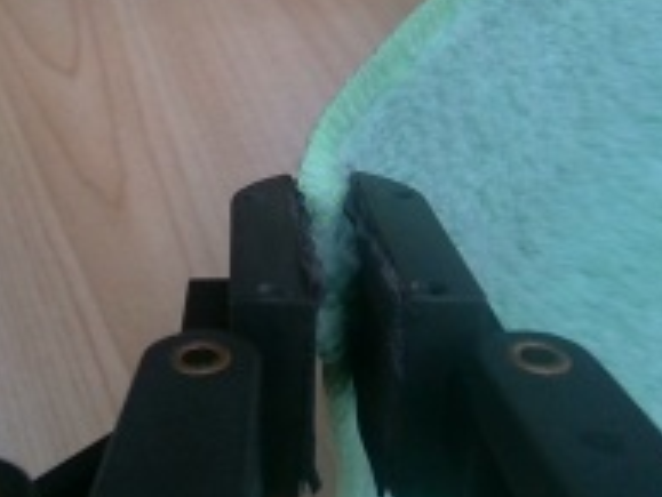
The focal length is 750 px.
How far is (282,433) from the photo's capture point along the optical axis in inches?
3.09

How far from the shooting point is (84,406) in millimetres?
147

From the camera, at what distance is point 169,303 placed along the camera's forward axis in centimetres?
15.6

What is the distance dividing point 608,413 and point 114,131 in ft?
0.45

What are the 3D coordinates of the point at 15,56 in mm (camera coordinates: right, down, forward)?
(-81, -49, 180)

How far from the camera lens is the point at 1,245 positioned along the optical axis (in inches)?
6.29

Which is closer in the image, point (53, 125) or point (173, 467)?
point (173, 467)

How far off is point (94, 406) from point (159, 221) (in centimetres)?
4.2

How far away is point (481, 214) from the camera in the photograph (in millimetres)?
136

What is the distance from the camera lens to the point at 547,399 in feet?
0.22

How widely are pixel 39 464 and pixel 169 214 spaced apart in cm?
5.8

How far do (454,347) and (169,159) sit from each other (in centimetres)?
11.0

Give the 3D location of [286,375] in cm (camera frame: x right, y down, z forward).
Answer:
(-0.5, 1.3, 7.8)

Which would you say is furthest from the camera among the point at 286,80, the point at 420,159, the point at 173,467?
the point at 286,80

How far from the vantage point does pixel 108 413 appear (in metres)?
0.15

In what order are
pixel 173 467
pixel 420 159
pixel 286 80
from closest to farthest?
pixel 173 467, pixel 420 159, pixel 286 80

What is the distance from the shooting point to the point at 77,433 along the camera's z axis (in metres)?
0.14

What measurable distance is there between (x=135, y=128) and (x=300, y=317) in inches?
4.40

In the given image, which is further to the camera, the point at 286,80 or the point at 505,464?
the point at 286,80

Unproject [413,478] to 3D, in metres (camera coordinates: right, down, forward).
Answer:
(0.008, 0.024, 0.080)

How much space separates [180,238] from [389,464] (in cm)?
9.4

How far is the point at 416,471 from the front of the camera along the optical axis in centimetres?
8.0
